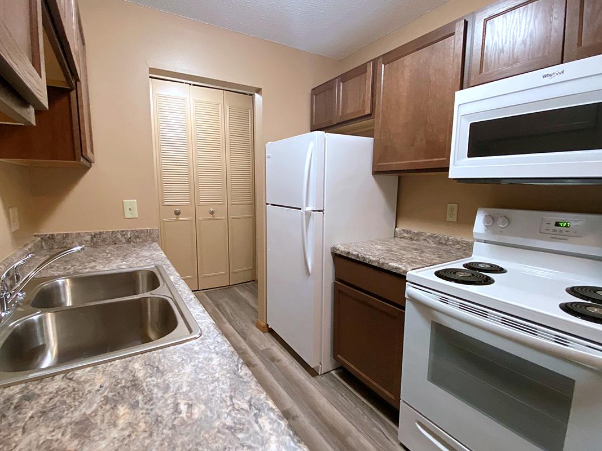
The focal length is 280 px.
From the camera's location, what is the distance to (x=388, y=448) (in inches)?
56.1

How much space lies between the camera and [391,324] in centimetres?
152

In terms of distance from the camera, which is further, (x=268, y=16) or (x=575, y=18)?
(x=268, y=16)

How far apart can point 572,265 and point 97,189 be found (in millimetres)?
2478

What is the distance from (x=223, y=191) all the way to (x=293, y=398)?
7.65 feet

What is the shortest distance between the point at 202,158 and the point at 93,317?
8.23ft

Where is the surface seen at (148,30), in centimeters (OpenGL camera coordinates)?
(-97, 125, -179)

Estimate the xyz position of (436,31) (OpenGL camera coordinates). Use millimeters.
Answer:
(715, 1027, -1523)

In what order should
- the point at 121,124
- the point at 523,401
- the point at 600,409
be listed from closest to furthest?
the point at 600,409, the point at 523,401, the point at 121,124

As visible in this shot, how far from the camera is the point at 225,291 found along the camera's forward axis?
3.42 m

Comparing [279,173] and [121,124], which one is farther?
[279,173]

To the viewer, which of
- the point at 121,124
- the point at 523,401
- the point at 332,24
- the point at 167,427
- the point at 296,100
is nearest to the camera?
the point at 167,427

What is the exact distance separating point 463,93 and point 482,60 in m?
0.18

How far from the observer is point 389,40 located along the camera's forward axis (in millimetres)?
2200

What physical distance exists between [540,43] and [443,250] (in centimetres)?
110

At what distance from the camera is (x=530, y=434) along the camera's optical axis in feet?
3.21

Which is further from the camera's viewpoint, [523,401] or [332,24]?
[332,24]

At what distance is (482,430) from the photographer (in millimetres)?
1091

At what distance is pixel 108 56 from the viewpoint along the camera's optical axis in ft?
5.47

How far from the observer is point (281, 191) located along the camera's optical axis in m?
2.14

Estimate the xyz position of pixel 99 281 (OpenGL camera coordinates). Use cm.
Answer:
(-90, -25, -124)

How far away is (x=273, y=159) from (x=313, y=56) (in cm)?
108

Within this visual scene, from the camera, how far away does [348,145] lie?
1845 mm
